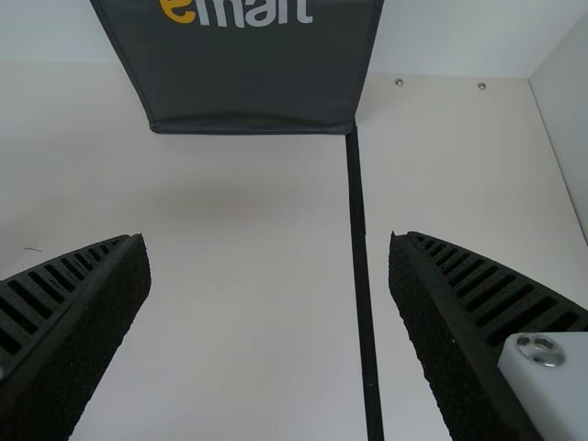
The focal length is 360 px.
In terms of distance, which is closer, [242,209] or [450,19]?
[242,209]

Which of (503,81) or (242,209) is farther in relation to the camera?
(503,81)

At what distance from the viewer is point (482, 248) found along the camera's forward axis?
473mm

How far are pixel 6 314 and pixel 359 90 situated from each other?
0.456 meters

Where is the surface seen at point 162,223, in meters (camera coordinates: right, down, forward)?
(-0.171, 0.005, 0.466)

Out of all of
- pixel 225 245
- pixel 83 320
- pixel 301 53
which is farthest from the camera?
pixel 225 245

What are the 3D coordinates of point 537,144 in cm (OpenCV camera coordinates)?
(37.4, -11.6, 55.1)

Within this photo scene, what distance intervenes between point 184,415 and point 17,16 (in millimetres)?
578

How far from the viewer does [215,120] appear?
508 mm

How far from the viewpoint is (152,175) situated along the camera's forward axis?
49.6cm

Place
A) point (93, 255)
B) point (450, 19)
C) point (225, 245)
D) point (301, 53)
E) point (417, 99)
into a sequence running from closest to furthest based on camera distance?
point (93, 255) → point (301, 53) → point (225, 245) → point (450, 19) → point (417, 99)

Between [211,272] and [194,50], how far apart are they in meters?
0.255

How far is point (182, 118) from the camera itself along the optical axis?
0.507 metres

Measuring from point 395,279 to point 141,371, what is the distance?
1.225 ft

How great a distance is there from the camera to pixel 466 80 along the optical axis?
0.601 m

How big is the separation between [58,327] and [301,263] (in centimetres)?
38.5

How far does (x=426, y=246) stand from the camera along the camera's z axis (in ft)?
0.343

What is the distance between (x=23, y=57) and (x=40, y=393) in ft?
2.287

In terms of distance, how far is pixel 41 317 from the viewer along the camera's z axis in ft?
0.243

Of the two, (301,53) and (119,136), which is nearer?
(301,53)

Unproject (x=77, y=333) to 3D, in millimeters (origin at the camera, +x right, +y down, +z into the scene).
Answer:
(-45, 24, 75)

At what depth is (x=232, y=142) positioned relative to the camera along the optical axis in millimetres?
524

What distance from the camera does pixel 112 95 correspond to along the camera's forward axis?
55.2cm
